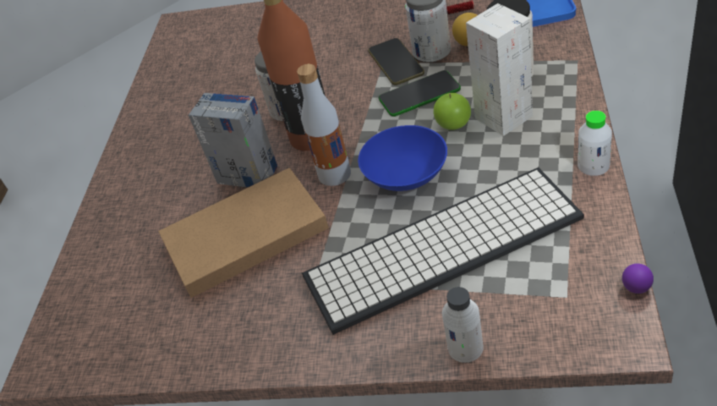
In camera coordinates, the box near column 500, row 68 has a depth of 1.32 meters.
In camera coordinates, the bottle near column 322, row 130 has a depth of 1.32 meters.
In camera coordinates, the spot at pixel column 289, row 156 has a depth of 1.49 meters.
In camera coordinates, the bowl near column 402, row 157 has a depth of 1.42 meters.
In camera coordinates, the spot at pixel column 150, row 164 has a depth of 1.54 meters.
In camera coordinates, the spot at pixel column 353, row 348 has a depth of 1.16 meters.
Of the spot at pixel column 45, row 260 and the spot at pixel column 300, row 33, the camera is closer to the spot at pixel column 300, row 33.
